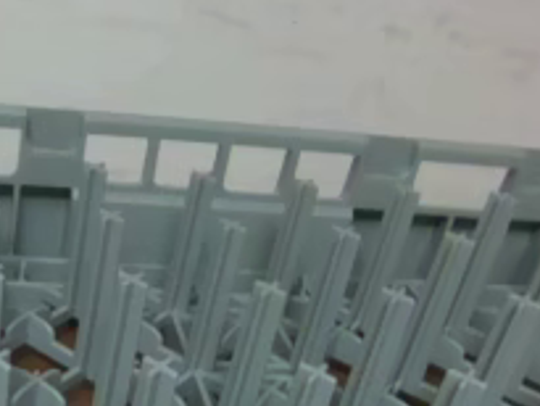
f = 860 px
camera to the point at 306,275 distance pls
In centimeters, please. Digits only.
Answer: 46.1
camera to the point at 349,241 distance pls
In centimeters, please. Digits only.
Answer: 39.4
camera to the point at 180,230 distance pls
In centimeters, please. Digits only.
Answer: 44.8
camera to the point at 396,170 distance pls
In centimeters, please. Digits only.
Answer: 49.7
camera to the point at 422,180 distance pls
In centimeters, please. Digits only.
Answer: 62.0
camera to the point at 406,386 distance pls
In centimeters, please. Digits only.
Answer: 43.9
